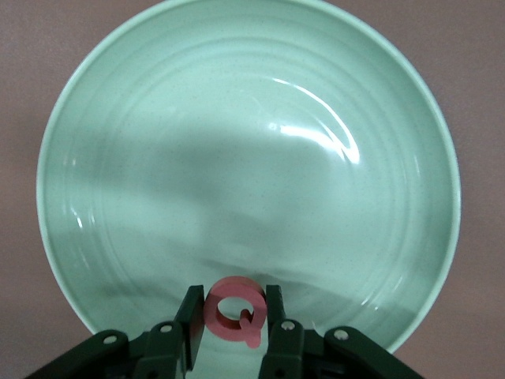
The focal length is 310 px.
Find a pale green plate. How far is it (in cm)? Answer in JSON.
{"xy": [258, 140], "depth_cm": 15.6}
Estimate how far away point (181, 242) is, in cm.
16.6
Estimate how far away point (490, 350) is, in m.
0.16
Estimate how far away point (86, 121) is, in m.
0.15
